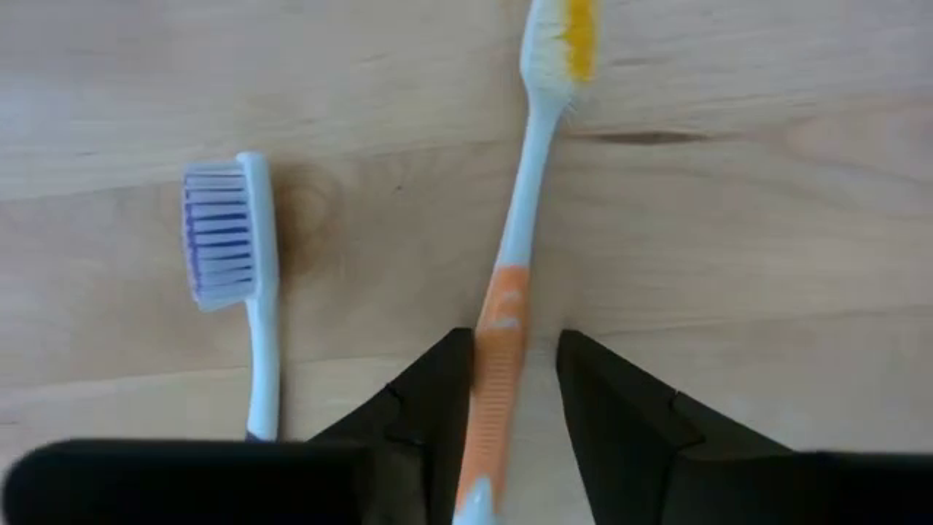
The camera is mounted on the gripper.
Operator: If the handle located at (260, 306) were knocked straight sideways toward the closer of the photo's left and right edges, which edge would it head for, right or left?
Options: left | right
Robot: left
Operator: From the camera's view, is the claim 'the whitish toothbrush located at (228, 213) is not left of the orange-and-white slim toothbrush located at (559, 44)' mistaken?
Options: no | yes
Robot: yes
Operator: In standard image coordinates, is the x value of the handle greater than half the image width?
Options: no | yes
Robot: no
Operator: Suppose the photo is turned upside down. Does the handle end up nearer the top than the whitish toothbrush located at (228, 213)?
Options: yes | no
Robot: yes
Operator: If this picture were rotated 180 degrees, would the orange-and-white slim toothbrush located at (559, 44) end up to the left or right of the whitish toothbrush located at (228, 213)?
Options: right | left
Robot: left
